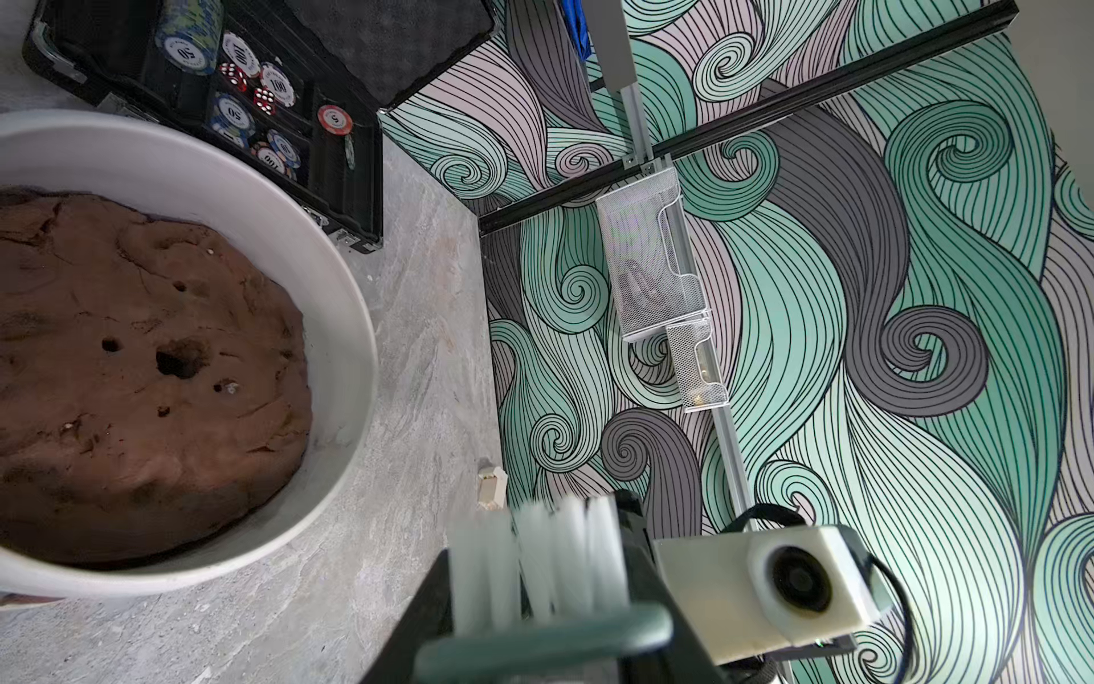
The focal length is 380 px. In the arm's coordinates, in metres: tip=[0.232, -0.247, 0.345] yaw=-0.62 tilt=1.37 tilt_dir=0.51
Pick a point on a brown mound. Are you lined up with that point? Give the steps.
Brown mound: at (149, 366)
Going straight down, the gripper lands at: (163, 592)
Offset right in the picture ≈ -0.030 m
Offset up in the picture ≈ 0.098 m
Picture right, in the arm's axes = (cos(yaw), sin(yaw)) = (cos(-0.62), sin(-0.62)) = (0.814, -0.581)
Picture up, in the arm's axes = (-sin(yaw), cos(yaw)) = (0.581, 0.814)
Move = offset right · picture right + offset up · picture up = -0.030 · (0.814, -0.581) + 0.098 · (0.581, 0.814) = (0.033, 0.097) m
New position = tip + move = (0.232, -0.247) + (0.033, 0.097) = (0.265, -0.150) m
Distance to move = √(0.033² + 0.097²) = 0.102 m
Lined up (within 0.02 m)? 0.102 ≥ 0.02, so no
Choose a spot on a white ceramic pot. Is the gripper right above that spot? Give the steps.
White ceramic pot: at (331, 284)
Going straight down, the gripper lands at: (163, 592)
Offset right in the picture ≈ 0.022 m
Offset up in the picture ≈ 0.183 m
Picture right, in the arm's axes = (cos(yaw), sin(yaw)) = (cos(-0.62), sin(-0.62)) = (0.814, -0.581)
Picture up, in the arm's axes = (-sin(yaw), cos(yaw)) = (0.581, 0.814)
Move = offset right · picture right + offset up · picture up = 0.022 · (0.814, -0.581) + 0.183 · (0.581, 0.814) = (0.124, 0.136) m
New position = tip + move = (0.232, -0.247) + (0.124, 0.136) = (0.356, -0.111) m
Distance to move = √(0.124² + 0.136²) = 0.184 m
Lined up (within 0.02 m)? 0.184 ≥ 0.02, so no
